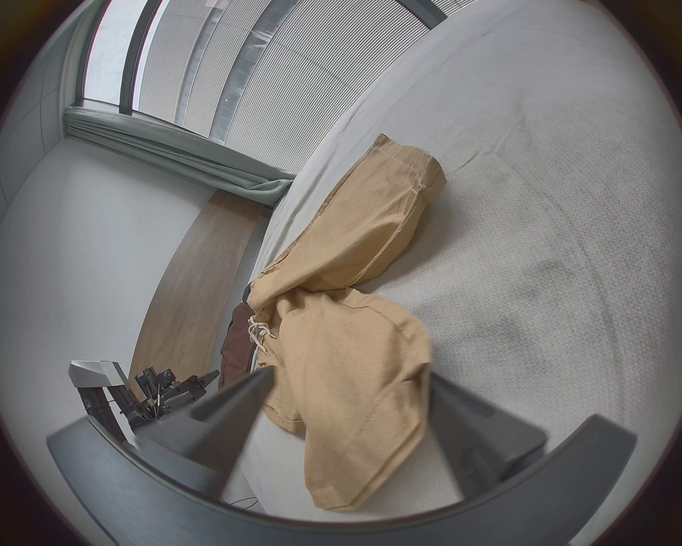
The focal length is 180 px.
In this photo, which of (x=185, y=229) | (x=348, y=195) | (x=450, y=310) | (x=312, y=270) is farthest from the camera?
(x=185, y=229)

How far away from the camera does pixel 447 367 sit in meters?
0.094

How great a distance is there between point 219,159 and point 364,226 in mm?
1302

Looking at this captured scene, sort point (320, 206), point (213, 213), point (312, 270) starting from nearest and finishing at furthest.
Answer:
point (312, 270)
point (320, 206)
point (213, 213)

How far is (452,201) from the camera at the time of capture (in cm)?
12.6

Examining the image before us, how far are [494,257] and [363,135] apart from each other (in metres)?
0.413

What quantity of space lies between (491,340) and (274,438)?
31.7 cm

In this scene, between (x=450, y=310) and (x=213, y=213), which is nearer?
(x=450, y=310)

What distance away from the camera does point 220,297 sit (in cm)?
90.7

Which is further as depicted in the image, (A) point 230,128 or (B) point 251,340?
(A) point 230,128

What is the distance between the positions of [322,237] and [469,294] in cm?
20.7

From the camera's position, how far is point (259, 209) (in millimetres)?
1302

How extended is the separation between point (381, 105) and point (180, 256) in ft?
3.859

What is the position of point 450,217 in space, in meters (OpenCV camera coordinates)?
(0.086, -0.044, 0.126)

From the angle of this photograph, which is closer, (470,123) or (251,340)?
(470,123)

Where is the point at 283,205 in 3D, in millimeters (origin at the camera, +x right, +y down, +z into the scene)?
(-328, -405, 1023)

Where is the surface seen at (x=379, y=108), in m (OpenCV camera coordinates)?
(0.101, -0.413, 0.357)

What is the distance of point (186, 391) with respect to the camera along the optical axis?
0.879 feet

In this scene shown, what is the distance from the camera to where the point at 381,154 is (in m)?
0.232

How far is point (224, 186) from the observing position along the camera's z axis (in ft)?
3.426

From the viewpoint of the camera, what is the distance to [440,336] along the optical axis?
0.346 ft

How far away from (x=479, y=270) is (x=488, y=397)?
73 mm

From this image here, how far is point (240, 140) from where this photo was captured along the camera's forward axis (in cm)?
102.5
